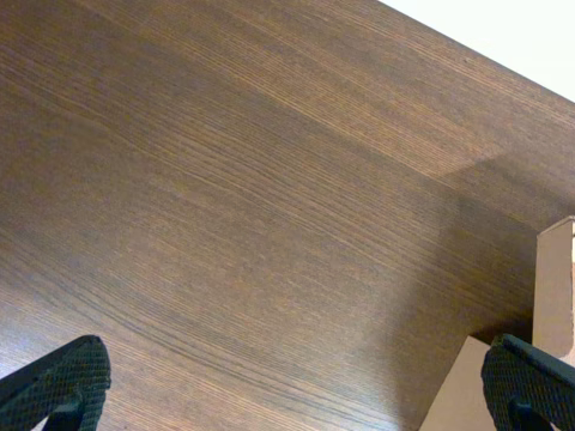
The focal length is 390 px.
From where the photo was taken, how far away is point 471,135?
415 mm

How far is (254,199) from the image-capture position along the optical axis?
39.6cm

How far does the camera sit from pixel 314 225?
1.307 feet

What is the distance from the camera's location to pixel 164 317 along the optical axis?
38.4 cm

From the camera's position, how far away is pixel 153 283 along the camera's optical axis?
385 mm

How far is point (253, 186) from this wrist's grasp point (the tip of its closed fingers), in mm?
311

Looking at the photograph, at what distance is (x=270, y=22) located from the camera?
408 millimetres

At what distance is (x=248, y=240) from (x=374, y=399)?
207mm

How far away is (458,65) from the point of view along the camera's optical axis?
41.8 cm

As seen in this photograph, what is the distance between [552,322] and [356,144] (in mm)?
238

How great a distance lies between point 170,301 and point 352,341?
0.187m

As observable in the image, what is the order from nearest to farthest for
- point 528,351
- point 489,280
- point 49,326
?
point 528,351, point 49,326, point 489,280

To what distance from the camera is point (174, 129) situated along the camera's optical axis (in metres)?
0.396

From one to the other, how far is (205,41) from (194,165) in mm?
130

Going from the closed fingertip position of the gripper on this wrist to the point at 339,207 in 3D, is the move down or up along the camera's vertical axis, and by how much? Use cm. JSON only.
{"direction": "up", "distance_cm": 4.2}

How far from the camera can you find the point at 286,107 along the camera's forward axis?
0.404 metres

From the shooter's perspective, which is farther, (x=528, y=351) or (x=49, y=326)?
(x=49, y=326)

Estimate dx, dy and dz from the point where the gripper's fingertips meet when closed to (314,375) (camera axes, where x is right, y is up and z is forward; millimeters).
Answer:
(24, -127, 294)

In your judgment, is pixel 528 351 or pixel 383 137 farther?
pixel 383 137

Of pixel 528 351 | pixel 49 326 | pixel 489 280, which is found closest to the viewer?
pixel 528 351

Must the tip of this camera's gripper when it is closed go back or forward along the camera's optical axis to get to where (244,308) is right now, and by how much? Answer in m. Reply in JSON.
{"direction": "forward", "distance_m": 0.294}

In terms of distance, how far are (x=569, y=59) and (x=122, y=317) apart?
50.4 cm

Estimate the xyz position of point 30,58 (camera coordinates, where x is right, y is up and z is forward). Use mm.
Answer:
(-254, 156, 392)

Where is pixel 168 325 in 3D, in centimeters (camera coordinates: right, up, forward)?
(-11.6, -10.7, 38.4)

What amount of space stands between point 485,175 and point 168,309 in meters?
0.360

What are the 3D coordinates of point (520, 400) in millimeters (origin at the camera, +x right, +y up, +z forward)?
(49, -39, 78)

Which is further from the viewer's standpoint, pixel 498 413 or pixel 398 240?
pixel 398 240
